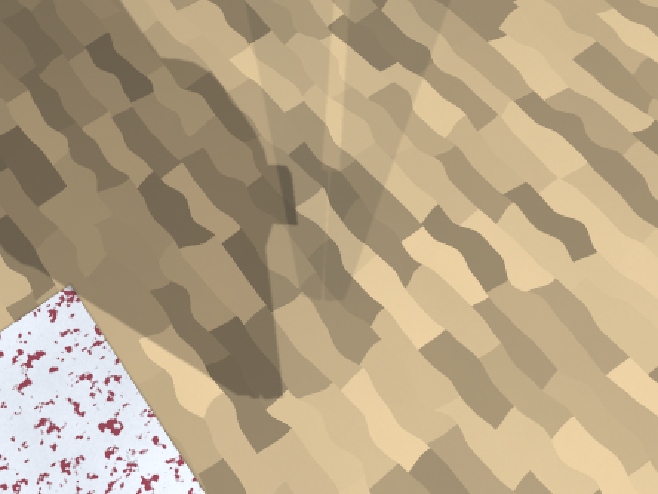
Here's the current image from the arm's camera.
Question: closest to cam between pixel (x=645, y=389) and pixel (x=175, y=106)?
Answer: pixel (x=645, y=389)

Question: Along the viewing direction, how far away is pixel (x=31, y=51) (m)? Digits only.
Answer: 0.229

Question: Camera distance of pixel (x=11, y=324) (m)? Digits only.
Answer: 0.196

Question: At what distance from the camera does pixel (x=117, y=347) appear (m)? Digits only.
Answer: 0.192

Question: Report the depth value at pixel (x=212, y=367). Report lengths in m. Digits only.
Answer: 0.189

